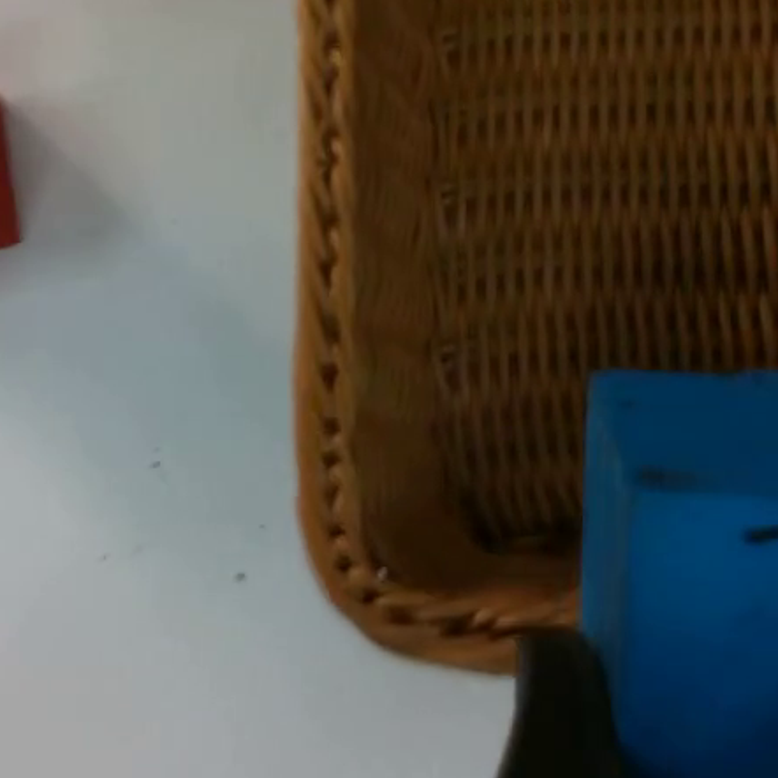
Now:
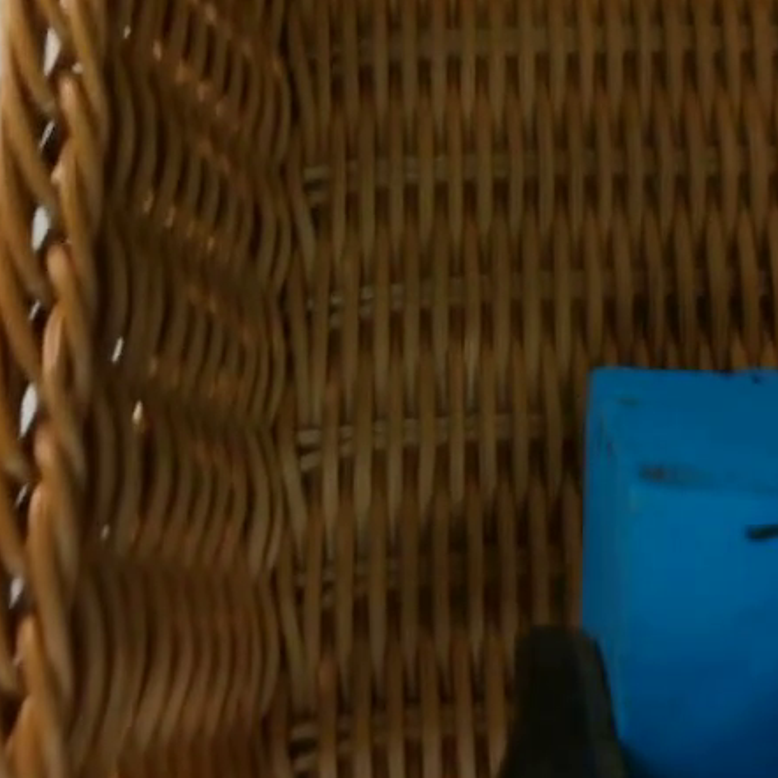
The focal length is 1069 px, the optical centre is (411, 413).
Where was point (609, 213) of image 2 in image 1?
[633, 49]
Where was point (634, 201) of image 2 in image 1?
[648, 41]
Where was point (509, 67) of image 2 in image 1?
out of view
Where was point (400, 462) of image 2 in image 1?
[502, 201]
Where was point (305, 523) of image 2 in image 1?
[445, 237]
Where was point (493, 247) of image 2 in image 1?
[559, 71]
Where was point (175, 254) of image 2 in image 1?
[379, 63]
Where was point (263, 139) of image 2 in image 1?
[416, 5]
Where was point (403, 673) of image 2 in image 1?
[506, 321]
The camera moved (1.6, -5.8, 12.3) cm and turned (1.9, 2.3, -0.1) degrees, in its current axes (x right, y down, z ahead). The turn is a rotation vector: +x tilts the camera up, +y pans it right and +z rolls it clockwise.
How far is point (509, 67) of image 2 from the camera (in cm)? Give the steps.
Same point in image 1: out of view, so can't triangulate
Depth by eye ≈ 20.2 cm
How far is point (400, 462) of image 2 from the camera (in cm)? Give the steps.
Same point in image 1: (502, 201)
Lens distortion: small
With the camera's turn undone = (502, 201) rotated by (-1.9, -2.3, 0.1) degrees = (459, 238)
Parallax in y = 238 − 462 = -224 px
Pixels from centre = 238 − 413 = -175 px
Depth = (focal length × move down − pixels from centre × move ahead) ÷ parallax = (1069 × (-5.8) − (-175) × 12.3) ÷ (-224) = (-6200.2 − (-2152.5)) ÷ (-224) = -4047.7 ÷ (-224) = 18.1 cm
